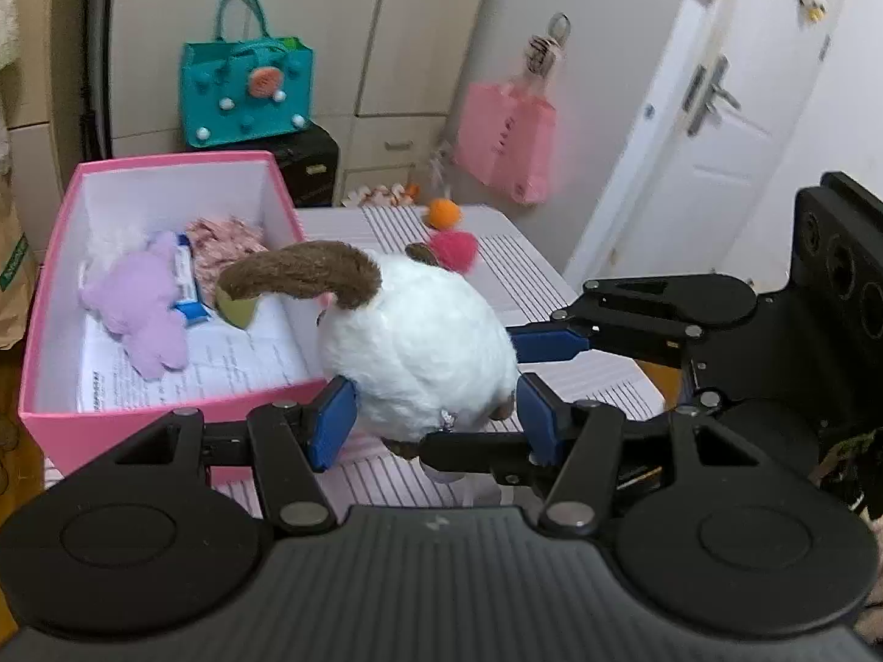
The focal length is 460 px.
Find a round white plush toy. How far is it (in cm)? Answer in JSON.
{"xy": [417, 357], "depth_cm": 14.4}
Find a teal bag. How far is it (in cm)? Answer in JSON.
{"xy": [247, 83], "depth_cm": 82.6}
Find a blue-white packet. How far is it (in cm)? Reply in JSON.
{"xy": [186, 290], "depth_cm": 37.1}
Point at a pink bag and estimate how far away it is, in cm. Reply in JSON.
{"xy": [506, 144], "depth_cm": 117.3}
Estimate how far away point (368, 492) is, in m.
0.30
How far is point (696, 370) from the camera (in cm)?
15.0
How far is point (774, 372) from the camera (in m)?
0.13
